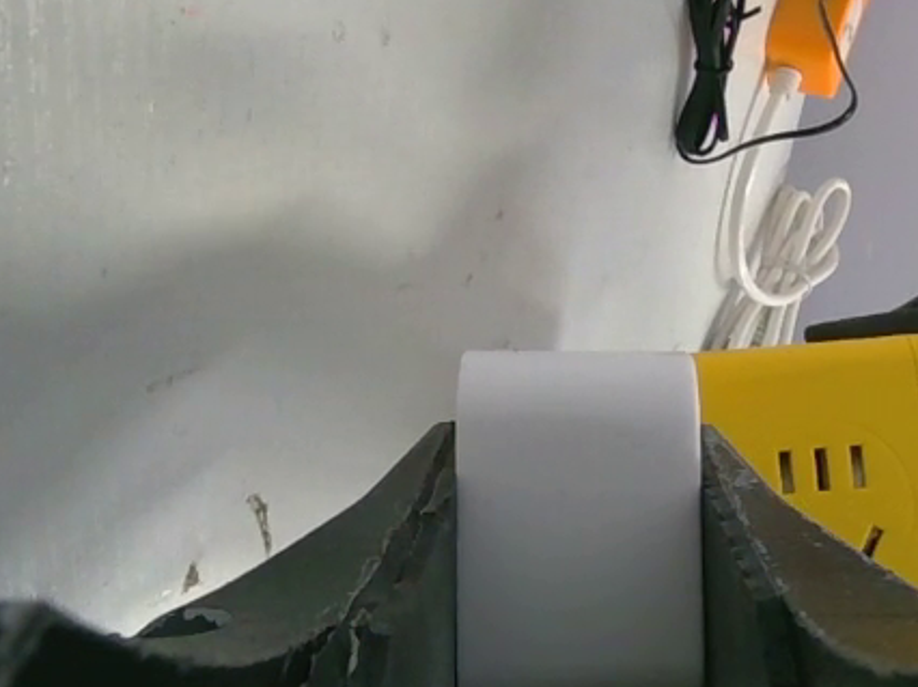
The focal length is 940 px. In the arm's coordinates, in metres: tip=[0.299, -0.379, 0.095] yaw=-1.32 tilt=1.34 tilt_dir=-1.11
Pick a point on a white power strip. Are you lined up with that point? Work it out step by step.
White power strip: pixel (578, 535)
Going straight down, the gripper lands at: (324, 399)
Gap right in the picture ≈ -0.029 m, ignoring height (the point only appears right of the landing spot because of the viewpoint)
Gap up in the picture ≈ 0.015 m, ignoring height (the point only appears below the landing spot because of the viewpoint)
Picture right, in the arm's axes = (cos(yaw), sin(yaw)) = (cos(-1.32), sin(-1.32)) = (0.248, -0.969)
Picture up, in the arm's axes = (-sin(yaw), cos(yaw)) = (0.969, 0.248)
Move = gap right * picture right + gap up * picture up = -0.029 * (0.248, -0.969) + 0.015 * (0.969, 0.248) = (0.007, 0.032) m
New position = tip + move = (0.299, -0.379) + (0.007, 0.032) = (0.306, -0.347) m
Distance to move = sqrt(0.007^2 + 0.032^2) = 0.033 m
Lined up (within 0.02 m)? 0.033 >= 0.02, so no
